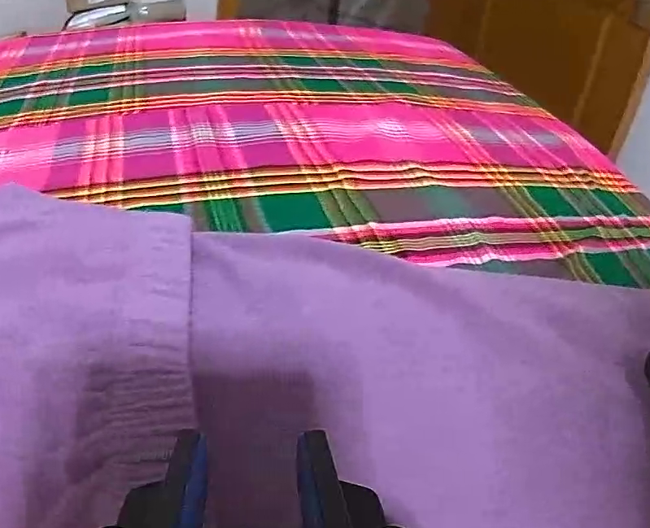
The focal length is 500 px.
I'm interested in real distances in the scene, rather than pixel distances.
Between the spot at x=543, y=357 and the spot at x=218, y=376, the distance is 13.9 centimeters.
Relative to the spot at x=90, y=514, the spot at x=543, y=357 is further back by 8.9 centimeters.
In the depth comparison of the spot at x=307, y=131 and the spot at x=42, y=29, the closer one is the spot at x=307, y=131.
